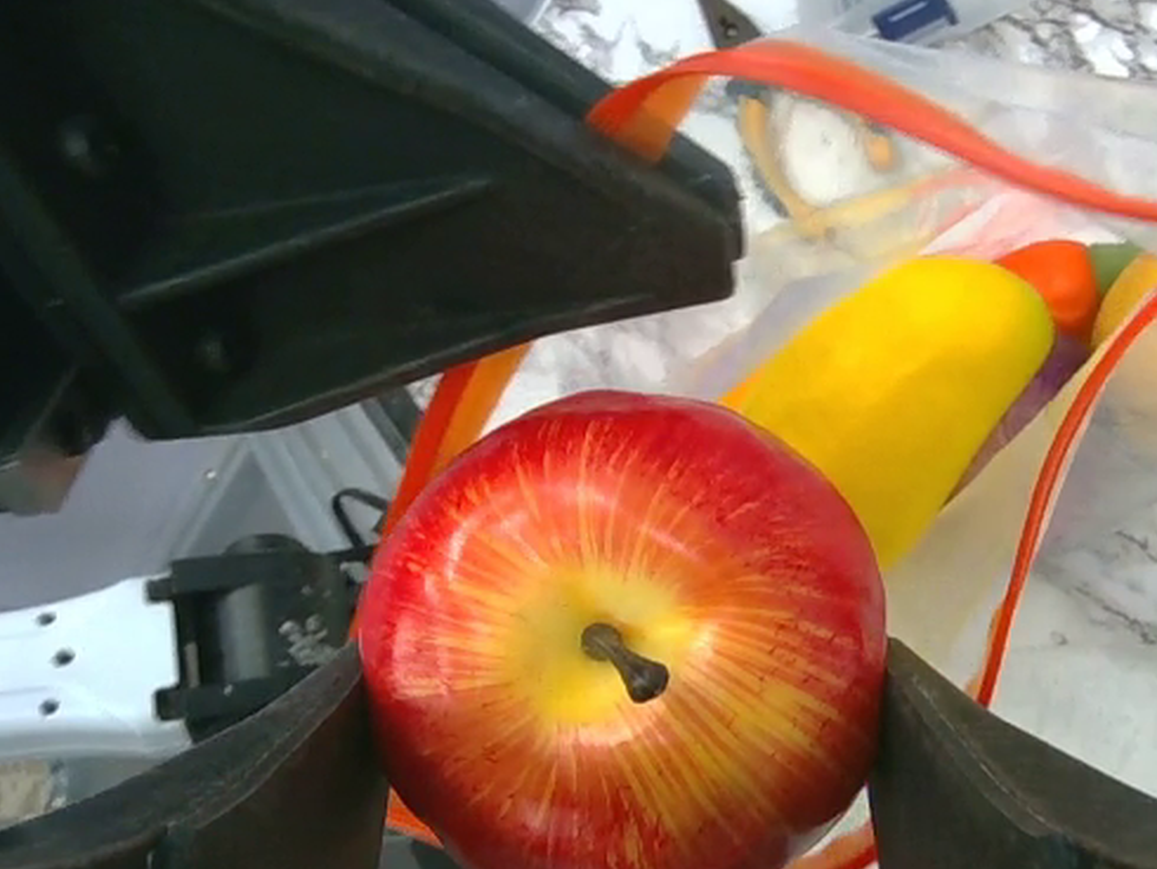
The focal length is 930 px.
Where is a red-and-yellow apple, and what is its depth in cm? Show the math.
Location: (622, 648)
Endpoints: (360, 652), (884, 652)
Apparent size = 884 - 360 = 524 px
Actual size ~ 6.7 cm
Distance from the camera = focal length * actual size / apparent size = 930 * 6.7 / 524 = 11.9 cm
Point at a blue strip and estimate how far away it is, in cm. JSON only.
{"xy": [907, 3], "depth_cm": 33.8}
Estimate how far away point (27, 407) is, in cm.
11.7
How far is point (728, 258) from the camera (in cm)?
12.9
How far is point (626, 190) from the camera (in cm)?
11.9
